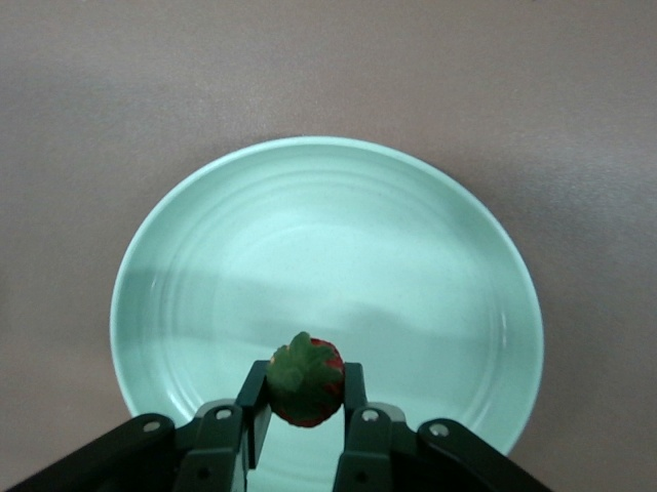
**Question:** Depth estimate for pixel (x=491, y=460), please. Report lengths in cm.
**Answer:** 9.7

**Question:** Tell me which of the pale mint-green plate at (x=329, y=235) and the small red strawberry at (x=313, y=399) sits nearer to the lens.
**Answer:** small red strawberry

**Question:** Let me know the depth of pixel (x=20, y=379). Report lengths in cm.
**Answer:** 23.0

**Question:** Depth estimate for pixel (x=589, y=207), please. Report lengths in cm.
**Answer:** 18.5

**Question:** Distance from the pale mint-green plate at (x=329, y=235) to the small red strawberry at (x=313, y=399) (cm)?
**Answer:** 8.2

**Question:** Is distance camera to pixel (x=575, y=216) smaller than 10 cm? Write 1 for yes and 0 for no.
**Answer:** 0

